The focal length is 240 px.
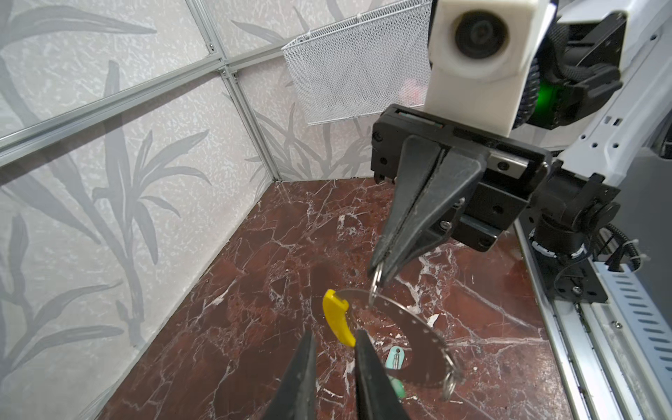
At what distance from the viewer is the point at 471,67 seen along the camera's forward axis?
4.04 inches

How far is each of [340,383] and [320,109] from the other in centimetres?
59.0

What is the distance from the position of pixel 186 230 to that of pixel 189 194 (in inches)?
3.56

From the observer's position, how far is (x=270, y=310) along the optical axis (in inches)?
18.96

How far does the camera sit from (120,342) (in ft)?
1.596

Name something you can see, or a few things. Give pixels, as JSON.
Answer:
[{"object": "keyring", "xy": [414, 322]}, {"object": "small ring", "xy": [377, 280]}]

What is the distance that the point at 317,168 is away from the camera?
86.5 cm

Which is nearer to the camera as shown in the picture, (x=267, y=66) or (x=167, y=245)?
(x=167, y=245)

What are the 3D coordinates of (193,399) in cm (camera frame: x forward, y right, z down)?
(39.6, -23.8, 30.0)

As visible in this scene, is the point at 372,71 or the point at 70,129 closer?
the point at 70,129

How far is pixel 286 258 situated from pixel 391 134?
0.473 meters

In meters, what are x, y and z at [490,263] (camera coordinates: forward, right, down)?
(0.431, 0.284, 0.093)

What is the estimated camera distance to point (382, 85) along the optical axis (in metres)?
0.582

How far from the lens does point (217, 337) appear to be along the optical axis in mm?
468

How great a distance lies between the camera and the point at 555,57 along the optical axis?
7.25 inches

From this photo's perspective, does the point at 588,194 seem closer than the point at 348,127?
Yes

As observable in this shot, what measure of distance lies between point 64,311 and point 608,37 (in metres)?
0.789

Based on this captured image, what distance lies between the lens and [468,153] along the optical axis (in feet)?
0.426
